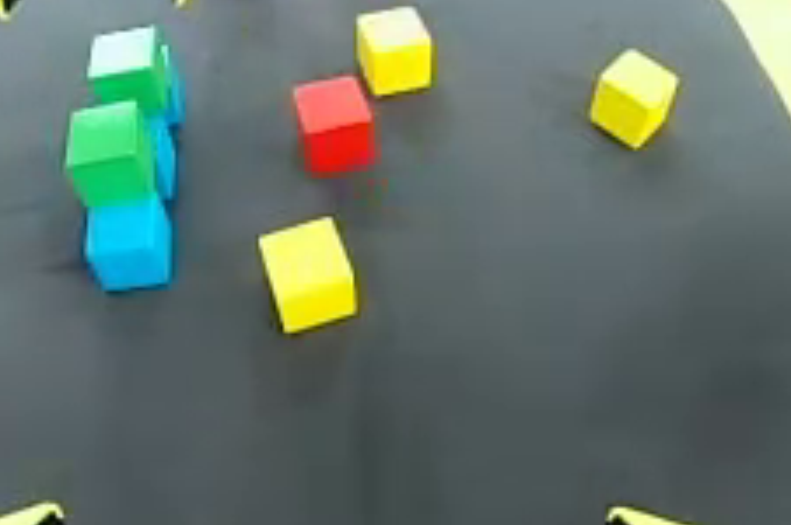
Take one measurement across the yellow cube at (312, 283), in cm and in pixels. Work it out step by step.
Real size ≈ 4.1 cm
Opposite edges: (295, 225), (324, 322)
Apparent size = √((324 - 295)² + (322 - 225)²) = 101 px
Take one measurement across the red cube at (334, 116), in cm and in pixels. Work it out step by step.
Real size ≈ 4.0 cm
Opposite edges: (328, 83), (344, 169)
Apparent size = √((344 - 328)² + (169 - 83)²) = 87 px
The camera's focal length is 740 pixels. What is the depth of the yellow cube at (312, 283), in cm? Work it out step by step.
Distance from the camera = focal length × real size / apparent size = 740 × 4.1 / 101 = 30.0 cm
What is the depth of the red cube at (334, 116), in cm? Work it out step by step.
Distance from the camera = focal length × real size / apparent size = 740 × 4.0 / 87 = 34.0 cm
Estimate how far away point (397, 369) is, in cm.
29.1
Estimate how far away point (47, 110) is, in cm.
38.5
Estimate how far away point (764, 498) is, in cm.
24.5
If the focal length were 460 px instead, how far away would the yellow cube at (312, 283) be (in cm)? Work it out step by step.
Distance from the camera = focal length × real size / apparent size = 460 × 4.1 / 101 = 18.7 cm
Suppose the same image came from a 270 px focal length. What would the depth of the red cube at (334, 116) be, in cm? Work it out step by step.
Distance from the camera = focal length × real size / apparent size = 270 × 4.0 / 87 = 12.4 cm
